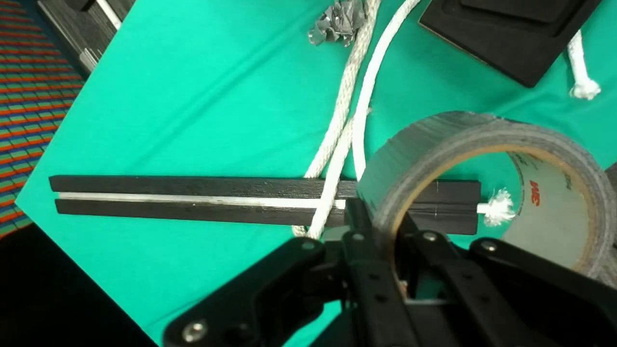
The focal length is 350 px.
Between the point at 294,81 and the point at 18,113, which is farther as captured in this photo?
the point at 18,113

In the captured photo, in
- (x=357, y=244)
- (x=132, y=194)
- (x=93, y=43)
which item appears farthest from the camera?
(x=93, y=43)

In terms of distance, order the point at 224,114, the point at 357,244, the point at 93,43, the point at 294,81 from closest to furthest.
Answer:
1. the point at 357,244
2. the point at 294,81
3. the point at 224,114
4. the point at 93,43

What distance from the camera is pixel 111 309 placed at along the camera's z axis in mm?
768

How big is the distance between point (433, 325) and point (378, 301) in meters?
0.01

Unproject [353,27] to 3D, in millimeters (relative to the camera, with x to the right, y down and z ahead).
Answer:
(51, -179, 426)

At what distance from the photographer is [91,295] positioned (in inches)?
29.77

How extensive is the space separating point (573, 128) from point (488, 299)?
1.423 feet

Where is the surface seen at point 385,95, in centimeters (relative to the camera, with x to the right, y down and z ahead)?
(9.8, -10.4, 46.1)

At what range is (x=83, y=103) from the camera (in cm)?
56.9

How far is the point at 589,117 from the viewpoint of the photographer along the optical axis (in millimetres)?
411

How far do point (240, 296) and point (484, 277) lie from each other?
6.7 cm

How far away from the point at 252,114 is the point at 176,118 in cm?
12.3

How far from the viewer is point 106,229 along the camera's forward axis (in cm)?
60.9

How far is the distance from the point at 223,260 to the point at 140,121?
25.4 cm

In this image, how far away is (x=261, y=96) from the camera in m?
0.50

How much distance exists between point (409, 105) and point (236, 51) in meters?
0.25

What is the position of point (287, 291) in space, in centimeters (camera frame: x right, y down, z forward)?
(-0.7, 3.5, 10.8)

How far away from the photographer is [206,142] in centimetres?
53.3

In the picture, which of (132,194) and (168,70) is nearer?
(168,70)

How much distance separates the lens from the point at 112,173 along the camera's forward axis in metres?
0.58

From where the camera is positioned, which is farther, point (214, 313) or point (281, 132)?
point (281, 132)

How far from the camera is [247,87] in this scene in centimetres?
50.1
